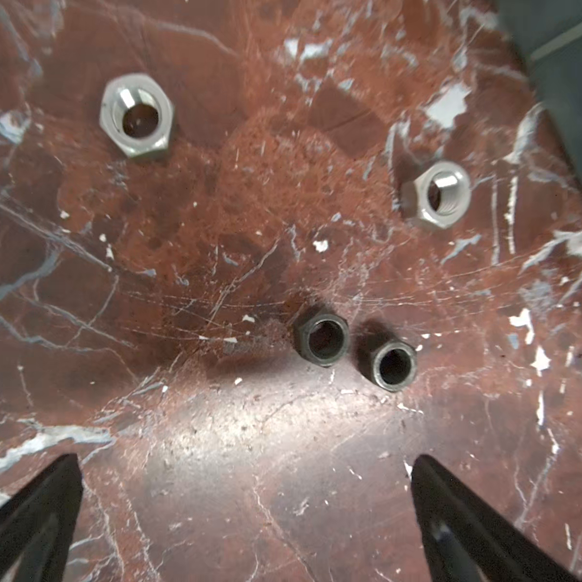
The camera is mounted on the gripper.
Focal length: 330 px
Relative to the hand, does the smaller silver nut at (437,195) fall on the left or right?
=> right
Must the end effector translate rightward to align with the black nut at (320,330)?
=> Yep
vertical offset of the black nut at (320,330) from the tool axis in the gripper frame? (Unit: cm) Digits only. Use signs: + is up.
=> +1
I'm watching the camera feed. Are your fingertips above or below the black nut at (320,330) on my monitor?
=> Below
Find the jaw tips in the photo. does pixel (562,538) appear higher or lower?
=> Lower
